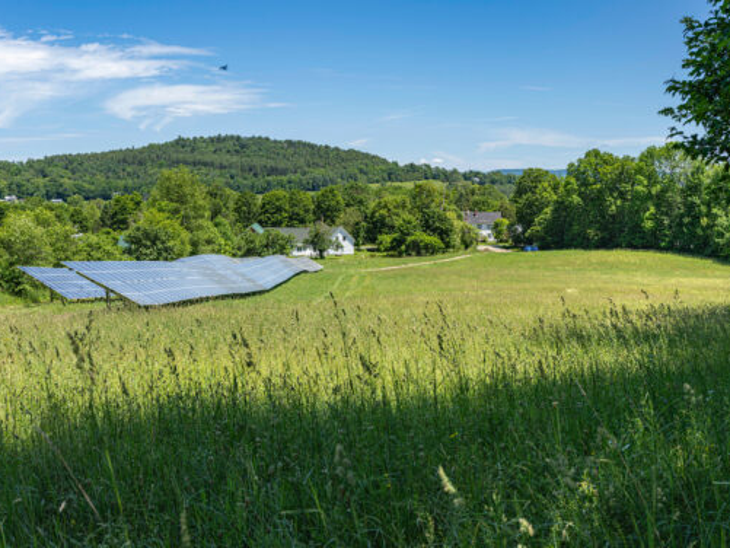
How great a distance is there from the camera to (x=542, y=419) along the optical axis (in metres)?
5.11

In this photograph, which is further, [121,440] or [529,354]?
[529,354]

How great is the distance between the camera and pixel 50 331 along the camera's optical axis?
13236 millimetres

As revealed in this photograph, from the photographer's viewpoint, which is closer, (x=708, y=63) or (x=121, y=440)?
(x=121, y=440)

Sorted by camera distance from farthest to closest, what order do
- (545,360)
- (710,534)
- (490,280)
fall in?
(490,280)
(545,360)
(710,534)

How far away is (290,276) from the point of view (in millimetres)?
49467

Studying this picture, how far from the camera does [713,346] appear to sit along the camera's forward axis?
841 cm

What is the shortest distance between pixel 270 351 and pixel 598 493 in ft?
21.7

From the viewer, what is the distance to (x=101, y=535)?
3674 millimetres

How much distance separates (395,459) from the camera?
14.1 ft

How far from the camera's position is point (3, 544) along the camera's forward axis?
3165 millimetres

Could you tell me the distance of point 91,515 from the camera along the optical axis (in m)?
3.76

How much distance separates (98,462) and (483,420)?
3382 millimetres

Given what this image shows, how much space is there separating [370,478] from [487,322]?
9.29 meters

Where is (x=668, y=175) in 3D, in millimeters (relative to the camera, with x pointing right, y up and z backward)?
(40917, 13261, -72327)

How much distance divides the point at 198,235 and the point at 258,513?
75.8 metres

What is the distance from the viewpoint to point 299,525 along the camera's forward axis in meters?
3.57

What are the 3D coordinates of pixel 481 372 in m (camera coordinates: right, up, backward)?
(1.51, -1.27, -6.94)

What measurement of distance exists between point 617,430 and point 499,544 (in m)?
2.49

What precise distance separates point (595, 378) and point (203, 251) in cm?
7223

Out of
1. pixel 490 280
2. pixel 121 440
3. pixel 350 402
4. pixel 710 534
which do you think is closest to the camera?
pixel 710 534

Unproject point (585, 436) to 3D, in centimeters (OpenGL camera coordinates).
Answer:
(197, -145, -479)
